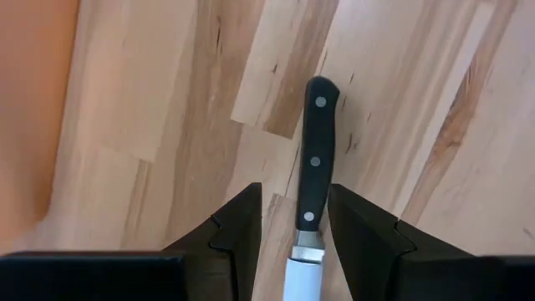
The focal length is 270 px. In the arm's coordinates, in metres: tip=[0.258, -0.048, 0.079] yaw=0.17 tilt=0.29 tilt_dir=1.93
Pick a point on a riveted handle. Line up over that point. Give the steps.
Riveted handle: at (313, 159)
Where the gripper would land: (291, 173)
Gap right in the picture ≈ 0.015 m
Gap up in the picture ≈ 0.011 m
Picture right, in the arm's axes = (cos(yaw), sin(yaw)) = (cos(0.17), sin(0.17)) = (0.986, 0.169)
Picture up, in the arm's axes = (-sin(yaw), cos(yaw)) = (-0.169, 0.986)
Move = gap right · picture right + gap up · picture up = 0.015 · (0.986, 0.169) + 0.011 · (-0.169, 0.986) = (0.013, 0.013) m
Goal = tip + move = (0.258, -0.048) + (0.013, 0.013) = (0.271, -0.035) m
Distance to move = √(0.013² + 0.013²) = 0.018 m
Lined up before the move (within 0.02 m)? 0.018 < 0.02, so yes
